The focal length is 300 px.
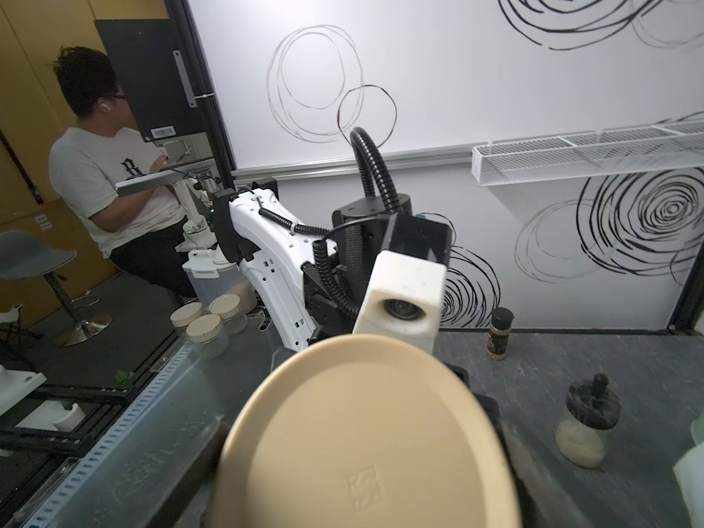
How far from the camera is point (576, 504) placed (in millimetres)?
58

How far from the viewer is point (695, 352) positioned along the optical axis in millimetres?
570

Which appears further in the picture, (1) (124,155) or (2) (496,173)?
(1) (124,155)

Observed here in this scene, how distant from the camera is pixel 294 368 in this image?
3.36 inches

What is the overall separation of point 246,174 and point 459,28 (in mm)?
505

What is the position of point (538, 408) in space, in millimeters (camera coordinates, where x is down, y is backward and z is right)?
(244, -523, 338)

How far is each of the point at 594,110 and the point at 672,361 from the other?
0.482m

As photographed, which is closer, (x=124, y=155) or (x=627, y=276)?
(x=627, y=276)

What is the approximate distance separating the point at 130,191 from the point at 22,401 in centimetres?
53.0

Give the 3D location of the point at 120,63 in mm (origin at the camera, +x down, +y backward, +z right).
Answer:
(-420, -676, -517)

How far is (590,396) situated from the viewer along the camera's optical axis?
1.345ft

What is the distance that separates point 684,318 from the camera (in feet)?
2.087

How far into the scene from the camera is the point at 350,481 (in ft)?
0.238

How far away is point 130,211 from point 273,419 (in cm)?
174.8

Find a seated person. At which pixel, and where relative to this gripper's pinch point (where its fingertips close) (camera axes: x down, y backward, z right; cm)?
(107, 173), offset (-45.1, -134.1, -116.2)

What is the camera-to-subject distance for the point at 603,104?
51.7 centimetres

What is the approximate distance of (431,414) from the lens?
7.7cm
